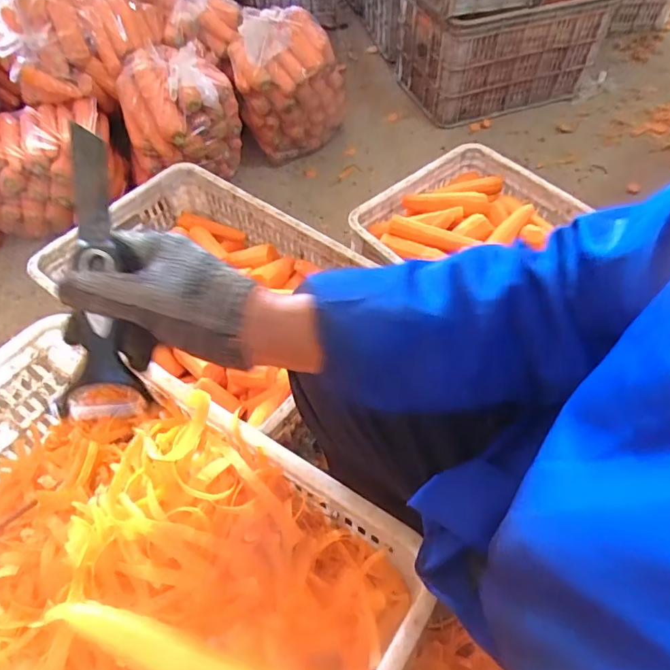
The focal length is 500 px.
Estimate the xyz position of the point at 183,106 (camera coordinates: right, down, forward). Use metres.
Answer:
(-0.343, -0.518, 1.167)

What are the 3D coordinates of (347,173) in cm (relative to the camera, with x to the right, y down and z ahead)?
(3.5, -43.0, 135.1)

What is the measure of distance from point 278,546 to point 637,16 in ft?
6.944

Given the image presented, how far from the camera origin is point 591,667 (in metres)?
0.229

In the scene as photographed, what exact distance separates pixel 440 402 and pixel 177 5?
147.5cm

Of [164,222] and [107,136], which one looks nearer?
[164,222]

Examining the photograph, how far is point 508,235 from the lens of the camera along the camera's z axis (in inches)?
33.42

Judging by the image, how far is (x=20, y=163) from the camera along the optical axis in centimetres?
115.5

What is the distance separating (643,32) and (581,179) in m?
0.906

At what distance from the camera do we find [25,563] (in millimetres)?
594

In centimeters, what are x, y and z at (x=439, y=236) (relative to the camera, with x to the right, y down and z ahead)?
(17.4, -16.3, 83.3)

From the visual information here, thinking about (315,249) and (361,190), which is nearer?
(315,249)

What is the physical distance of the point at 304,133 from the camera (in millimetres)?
1400

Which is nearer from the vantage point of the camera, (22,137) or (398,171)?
(22,137)

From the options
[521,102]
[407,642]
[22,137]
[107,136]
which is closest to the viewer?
[407,642]

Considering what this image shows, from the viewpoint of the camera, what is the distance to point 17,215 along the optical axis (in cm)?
119.4

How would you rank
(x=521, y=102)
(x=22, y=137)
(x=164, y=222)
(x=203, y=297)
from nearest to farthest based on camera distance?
(x=203, y=297) < (x=164, y=222) < (x=22, y=137) < (x=521, y=102)

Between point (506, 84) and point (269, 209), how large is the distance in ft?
3.205

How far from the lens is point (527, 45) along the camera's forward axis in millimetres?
1395

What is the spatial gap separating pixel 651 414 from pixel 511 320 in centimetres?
13.0

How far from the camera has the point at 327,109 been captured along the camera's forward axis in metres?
1.364

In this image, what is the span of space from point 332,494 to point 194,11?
138.1 cm

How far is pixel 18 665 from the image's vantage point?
0.542 m
